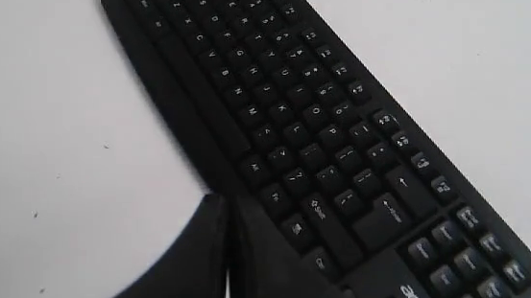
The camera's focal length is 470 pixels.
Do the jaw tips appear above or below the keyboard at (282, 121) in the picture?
Below.
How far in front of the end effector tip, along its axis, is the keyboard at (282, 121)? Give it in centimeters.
21.1 centimeters.
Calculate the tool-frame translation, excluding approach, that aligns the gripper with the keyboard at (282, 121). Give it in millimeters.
Right by 43 millimeters; down by 43 millimeters.
